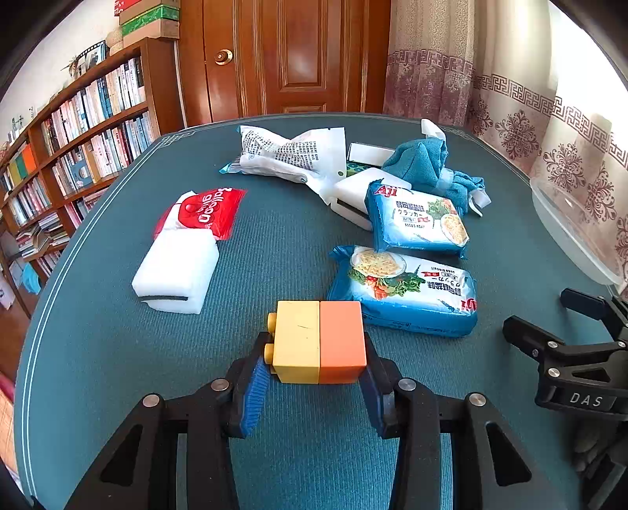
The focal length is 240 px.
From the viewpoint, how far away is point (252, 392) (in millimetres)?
79

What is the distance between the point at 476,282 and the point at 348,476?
6.27 inches

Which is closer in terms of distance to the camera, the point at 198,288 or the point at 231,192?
the point at 198,288

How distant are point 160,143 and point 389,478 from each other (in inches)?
23.59

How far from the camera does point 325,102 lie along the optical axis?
811 mm

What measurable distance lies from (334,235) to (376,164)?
0.353 feet

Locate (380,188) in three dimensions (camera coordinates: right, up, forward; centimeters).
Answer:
(4.2, 5.7, 14.7)

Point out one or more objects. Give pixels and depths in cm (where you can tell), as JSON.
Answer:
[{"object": "bookshelf", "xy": [79, 137]}, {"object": "white box", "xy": [353, 196], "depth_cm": 17.8}, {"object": "yellow-and-orange toy block", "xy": [320, 341], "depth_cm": 9.9}, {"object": "wooden door", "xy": [294, 55]}, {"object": "white printed bag", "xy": [294, 157], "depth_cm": 20.9}, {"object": "red wrapper", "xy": [222, 213], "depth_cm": 16.8}]

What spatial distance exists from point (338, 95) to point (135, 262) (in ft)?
3.266

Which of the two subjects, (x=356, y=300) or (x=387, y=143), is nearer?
(x=356, y=300)

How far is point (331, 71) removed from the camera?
711 millimetres

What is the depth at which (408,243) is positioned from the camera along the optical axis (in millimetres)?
140

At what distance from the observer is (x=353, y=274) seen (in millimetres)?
133

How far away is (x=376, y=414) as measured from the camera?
0.233ft

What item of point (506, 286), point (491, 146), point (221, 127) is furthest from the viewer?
point (491, 146)

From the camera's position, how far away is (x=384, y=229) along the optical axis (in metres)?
0.136

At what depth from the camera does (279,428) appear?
0.329ft

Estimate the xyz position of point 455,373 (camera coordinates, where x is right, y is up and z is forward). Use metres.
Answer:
(0.081, -0.057, 0.116)
